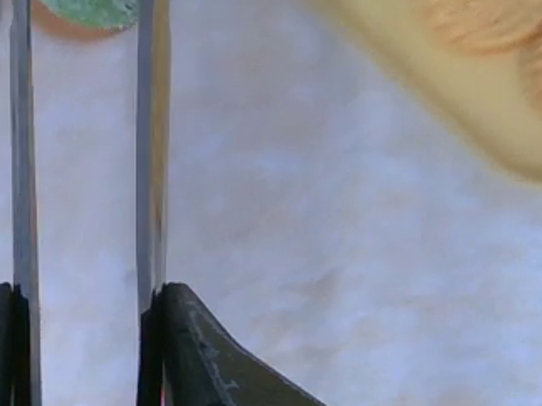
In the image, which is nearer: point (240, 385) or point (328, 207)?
point (240, 385)

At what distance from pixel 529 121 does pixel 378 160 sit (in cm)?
5.6

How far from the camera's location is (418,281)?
30.8cm

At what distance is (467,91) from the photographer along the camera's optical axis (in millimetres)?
301

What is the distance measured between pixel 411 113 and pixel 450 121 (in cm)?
1.5

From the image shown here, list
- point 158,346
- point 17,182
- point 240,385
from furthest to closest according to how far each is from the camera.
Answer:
point 17,182
point 158,346
point 240,385

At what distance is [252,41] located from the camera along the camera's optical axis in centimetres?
32.3

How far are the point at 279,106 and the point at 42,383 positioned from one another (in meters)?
0.176

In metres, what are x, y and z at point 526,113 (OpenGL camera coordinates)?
(0.093, 0.034, -0.297)

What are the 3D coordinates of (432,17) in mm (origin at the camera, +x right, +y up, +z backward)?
(60, 72, -299)

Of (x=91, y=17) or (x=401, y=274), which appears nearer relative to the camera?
(x=91, y=17)

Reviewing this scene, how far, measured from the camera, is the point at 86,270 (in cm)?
34.0

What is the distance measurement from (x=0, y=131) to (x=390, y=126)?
0.187 meters

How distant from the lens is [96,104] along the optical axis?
1.113ft

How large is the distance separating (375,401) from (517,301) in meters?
0.068

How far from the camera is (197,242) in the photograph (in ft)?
1.077

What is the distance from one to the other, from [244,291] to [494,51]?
0.137 m

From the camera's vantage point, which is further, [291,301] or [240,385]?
[291,301]

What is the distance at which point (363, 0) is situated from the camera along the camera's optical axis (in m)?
0.310

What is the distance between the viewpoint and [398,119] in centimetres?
31.0

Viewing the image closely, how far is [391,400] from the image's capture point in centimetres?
31.1

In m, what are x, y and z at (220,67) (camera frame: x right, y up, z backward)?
(-0.023, 0.060, -0.326)

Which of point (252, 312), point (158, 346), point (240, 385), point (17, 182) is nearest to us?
point (240, 385)
